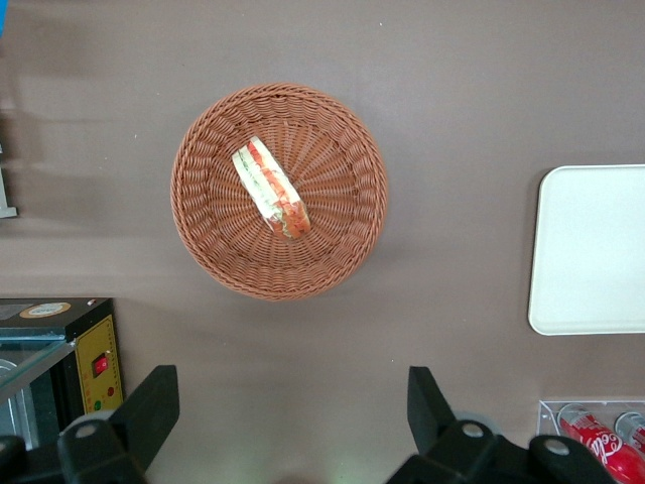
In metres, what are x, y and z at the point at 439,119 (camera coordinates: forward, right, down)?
(0.565, 0.166, -0.185)

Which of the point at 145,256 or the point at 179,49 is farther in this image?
the point at 145,256

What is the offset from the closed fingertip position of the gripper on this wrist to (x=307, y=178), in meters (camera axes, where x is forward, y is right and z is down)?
(0.406, -0.013, -0.152)

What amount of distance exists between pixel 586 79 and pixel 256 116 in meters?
0.471

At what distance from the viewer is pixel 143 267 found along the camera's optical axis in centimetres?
60.9

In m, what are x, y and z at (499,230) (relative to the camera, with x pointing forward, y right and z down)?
(0.598, 0.267, -0.026)

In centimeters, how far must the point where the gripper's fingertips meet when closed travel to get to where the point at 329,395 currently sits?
52.8

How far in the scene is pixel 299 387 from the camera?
0.650 m

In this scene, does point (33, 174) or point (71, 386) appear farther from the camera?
point (33, 174)

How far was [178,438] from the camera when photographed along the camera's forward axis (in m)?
0.670

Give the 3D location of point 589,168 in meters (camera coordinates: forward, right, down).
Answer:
(0.577, 0.392, -0.117)

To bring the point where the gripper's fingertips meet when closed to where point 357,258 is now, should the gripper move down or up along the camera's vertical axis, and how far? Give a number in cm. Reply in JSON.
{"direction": "up", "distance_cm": 3.6}

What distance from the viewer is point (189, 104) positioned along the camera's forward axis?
0.560 meters

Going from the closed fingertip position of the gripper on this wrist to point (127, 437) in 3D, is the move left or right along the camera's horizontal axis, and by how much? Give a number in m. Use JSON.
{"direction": "left", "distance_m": 0.045}

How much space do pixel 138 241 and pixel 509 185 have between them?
1.872 ft

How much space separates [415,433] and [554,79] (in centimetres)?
59.6

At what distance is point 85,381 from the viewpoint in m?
0.535

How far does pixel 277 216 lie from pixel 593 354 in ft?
1.866

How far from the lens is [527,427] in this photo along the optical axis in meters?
0.666

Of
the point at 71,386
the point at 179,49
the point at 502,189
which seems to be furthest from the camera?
the point at 502,189

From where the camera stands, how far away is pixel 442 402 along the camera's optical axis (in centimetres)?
12.0

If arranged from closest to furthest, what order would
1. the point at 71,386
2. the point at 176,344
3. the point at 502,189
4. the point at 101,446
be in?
the point at 101,446, the point at 71,386, the point at 502,189, the point at 176,344

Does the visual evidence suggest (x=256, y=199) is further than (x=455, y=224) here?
No

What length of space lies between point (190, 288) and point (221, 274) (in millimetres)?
95

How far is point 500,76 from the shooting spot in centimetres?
55.3

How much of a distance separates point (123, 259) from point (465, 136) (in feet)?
1.806

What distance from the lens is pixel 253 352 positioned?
63.8 cm
